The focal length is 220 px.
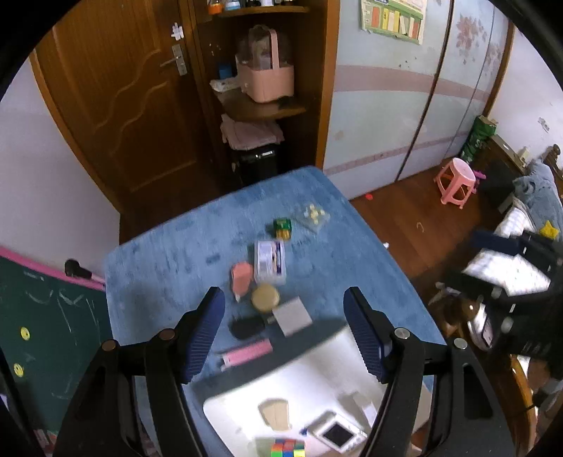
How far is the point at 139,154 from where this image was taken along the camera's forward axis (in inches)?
41.40

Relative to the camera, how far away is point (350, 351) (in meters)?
0.341

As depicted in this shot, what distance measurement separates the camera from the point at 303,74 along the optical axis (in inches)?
24.83

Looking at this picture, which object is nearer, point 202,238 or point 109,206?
point 202,238

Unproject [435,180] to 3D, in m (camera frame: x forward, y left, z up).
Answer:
(1.448, -1.295, 0.461)

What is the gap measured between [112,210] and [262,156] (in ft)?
3.630

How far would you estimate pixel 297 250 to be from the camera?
1.480 feet

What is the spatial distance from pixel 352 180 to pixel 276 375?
1.103 meters

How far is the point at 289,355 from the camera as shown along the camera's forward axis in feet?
1.126

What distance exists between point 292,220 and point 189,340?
0.427 m

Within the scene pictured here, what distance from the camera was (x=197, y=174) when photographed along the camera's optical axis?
139.9cm

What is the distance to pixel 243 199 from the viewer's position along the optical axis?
0.524m

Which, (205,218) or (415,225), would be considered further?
(415,225)

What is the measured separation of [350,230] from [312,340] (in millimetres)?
252

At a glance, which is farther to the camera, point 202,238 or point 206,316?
point 202,238

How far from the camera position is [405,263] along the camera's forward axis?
1116 mm

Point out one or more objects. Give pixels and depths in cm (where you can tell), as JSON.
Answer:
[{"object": "tan block", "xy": [276, 415], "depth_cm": 26.8}, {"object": "white tray", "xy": [246, 397], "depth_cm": 30.2}, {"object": "pink bar", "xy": [247, 353], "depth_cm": 33.1}, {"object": "white box", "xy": [292, 316], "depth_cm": 35.5}, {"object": "clear plastic case", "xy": [270, 262]}, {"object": "table", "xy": [169, 252], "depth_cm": 45.3}]

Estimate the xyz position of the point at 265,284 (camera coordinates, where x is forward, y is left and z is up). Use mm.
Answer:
(400, 31, -93)
